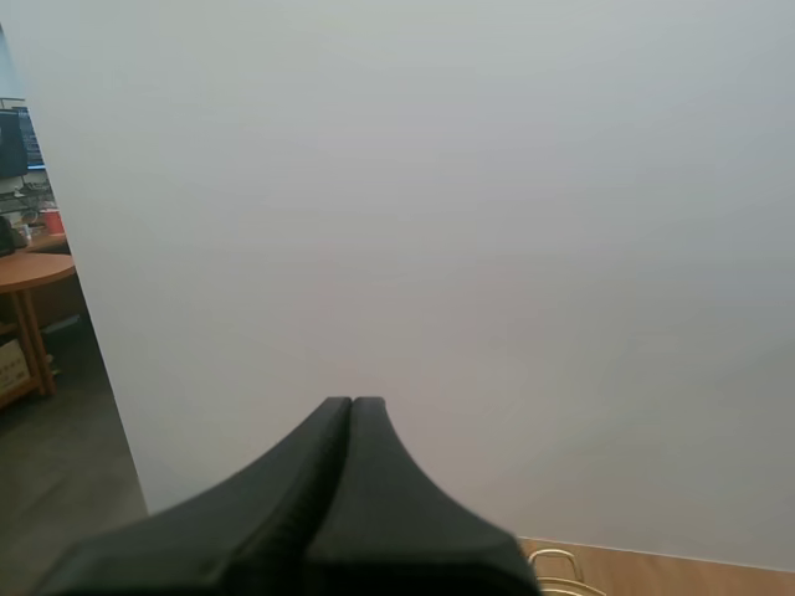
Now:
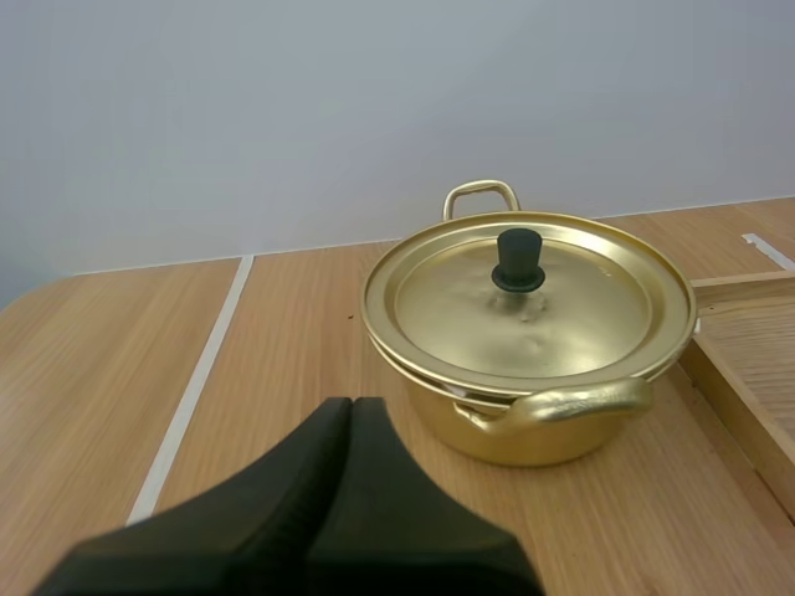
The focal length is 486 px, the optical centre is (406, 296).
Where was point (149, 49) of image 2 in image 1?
[345, 393]
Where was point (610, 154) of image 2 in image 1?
[663, 512]
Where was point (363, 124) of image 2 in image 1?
[476, 459]
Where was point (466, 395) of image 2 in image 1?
out of view
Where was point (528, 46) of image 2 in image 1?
[603, 436]
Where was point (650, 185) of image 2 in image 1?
[697, 540]
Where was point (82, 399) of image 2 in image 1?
out of view
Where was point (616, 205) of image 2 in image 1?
[668, 548]
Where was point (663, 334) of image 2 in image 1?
out of view
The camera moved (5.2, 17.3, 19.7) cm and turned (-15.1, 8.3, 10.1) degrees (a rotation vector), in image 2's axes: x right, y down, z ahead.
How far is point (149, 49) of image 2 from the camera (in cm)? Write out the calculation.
Same point in image 1: (345, 393)
Lens distortion: small
Without the rotation = (345, 393) rotated by (15.1, -8.3, -10.1) degrees = (281, 280)
Shift in y = 280 − 49 = 231 px
Pixels from centre = 280 − 296 = -16 px
Depth = (focal length × move down − pixels from centre × move ahead) / shift = (486 × 17.3 − (-16) × 19.7) / 231 = (8407.8 − (-315.2)) / 231 = 8723 / 231 = 37.8 cm
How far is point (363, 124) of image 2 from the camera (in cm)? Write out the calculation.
Same point in image 1: (476, 459)
Lens distortion: small
Without the rotation = (476, 459) rotated by (15.1, -8.3, -10.1) degrees = (418, 317)
Shift in y = 317 − 124 = 193 px
Pixels from centre = 317 − 296 = 21 px
Depth = (focal length × move down − pixels from centre × move ahead) / shift = (486 × 17.3 − 21 × 19.7) / 193 = (8407.8 − 413.7) / 193 = 7994.1 / 193 = 41.4 cm
